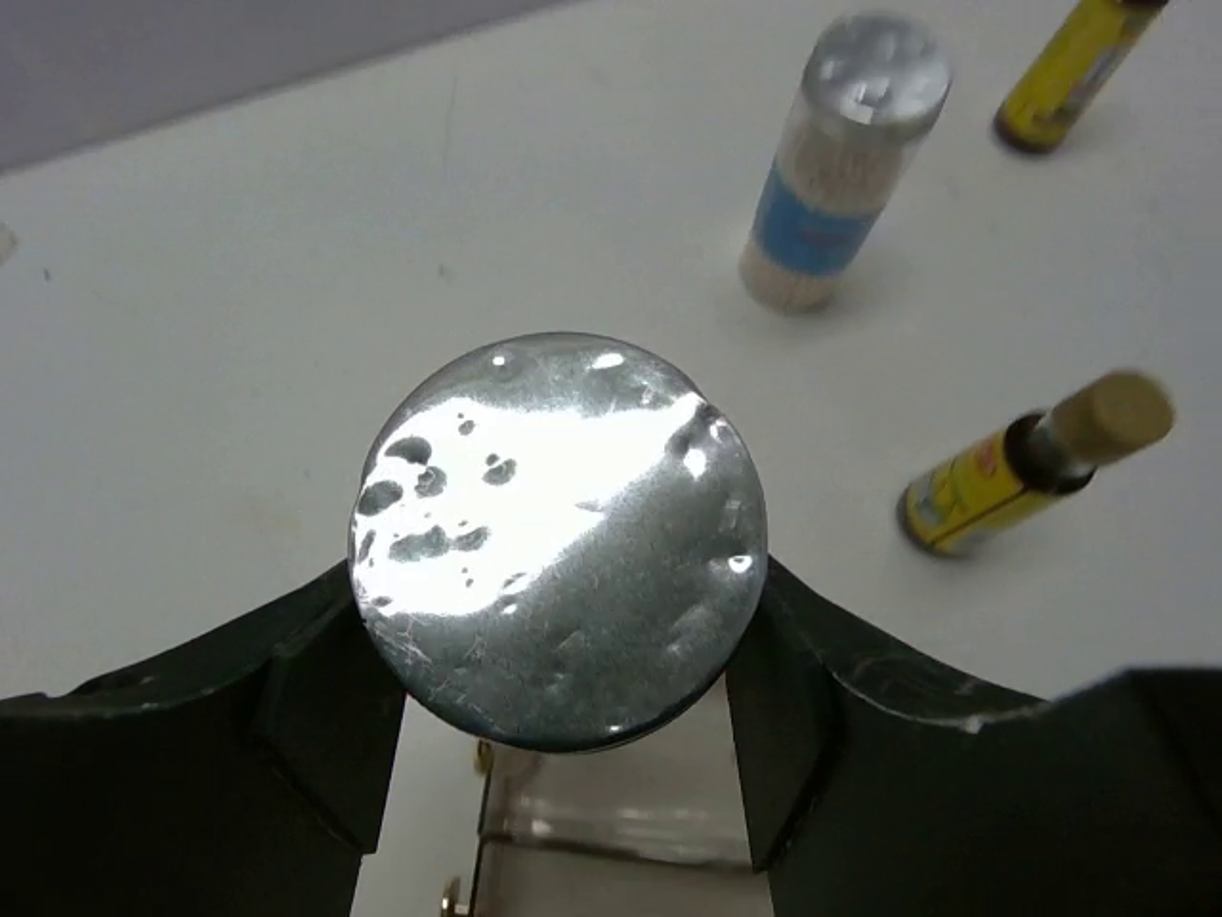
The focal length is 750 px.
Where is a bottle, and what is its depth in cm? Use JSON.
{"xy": [1041, 459], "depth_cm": 28.6}
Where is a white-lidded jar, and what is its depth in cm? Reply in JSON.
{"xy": [875, 77], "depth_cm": 30.1}
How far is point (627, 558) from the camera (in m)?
0.101
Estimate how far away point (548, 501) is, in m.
0.103
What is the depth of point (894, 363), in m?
0.426
